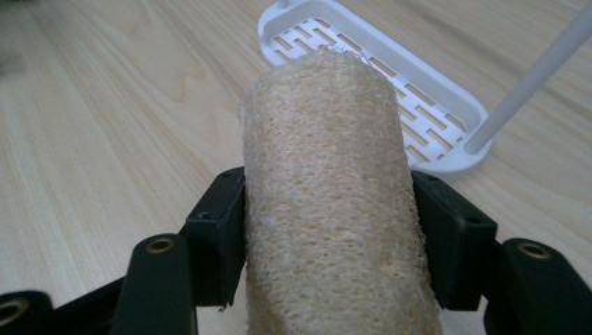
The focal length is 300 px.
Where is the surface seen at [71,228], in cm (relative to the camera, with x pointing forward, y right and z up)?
(15.4, -11.4, -3.1)

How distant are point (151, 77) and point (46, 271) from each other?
0.127 m

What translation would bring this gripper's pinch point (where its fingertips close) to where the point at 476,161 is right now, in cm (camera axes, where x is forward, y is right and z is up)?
(4.1, 8.3, 1.0)

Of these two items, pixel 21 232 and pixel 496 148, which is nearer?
pixel 21 232

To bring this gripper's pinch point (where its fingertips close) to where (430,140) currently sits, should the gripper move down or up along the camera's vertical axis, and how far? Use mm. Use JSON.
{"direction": "up", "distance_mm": 22}

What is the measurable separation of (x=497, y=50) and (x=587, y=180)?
10.4 cm

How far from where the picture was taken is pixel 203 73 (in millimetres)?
205

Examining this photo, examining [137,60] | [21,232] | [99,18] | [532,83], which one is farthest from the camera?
[99,18]

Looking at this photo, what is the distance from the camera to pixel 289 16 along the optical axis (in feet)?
0.705

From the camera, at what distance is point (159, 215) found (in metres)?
0.157

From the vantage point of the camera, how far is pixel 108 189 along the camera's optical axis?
16.4 centimetres

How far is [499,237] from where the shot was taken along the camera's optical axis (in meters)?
0.150

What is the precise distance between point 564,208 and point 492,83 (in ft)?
0.292

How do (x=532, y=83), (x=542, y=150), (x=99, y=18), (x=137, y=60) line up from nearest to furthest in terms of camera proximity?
1. (x=532, y=83)
2. (x=542, y=150)
3. (x=137, y=60)
4. (x=99, y=18)

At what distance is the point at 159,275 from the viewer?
57mm

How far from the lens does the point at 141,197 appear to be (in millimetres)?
162

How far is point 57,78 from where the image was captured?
204 millimetres

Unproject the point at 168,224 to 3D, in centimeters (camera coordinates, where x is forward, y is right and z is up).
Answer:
(15.4, -6.5, -2.9)

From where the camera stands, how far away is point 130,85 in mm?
200

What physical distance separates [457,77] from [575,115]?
72 mm

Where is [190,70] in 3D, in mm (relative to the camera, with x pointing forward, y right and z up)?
(206, -71, 66)

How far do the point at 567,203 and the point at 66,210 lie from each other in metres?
0.264

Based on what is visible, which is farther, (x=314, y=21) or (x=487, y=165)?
(x=314, y=21)

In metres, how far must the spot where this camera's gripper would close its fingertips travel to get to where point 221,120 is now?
0.097

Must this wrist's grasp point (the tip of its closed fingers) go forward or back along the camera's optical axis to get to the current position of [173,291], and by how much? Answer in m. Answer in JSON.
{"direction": "back", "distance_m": 0.059}

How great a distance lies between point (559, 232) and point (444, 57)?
12.8 cm

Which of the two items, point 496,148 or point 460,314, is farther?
point 496,148
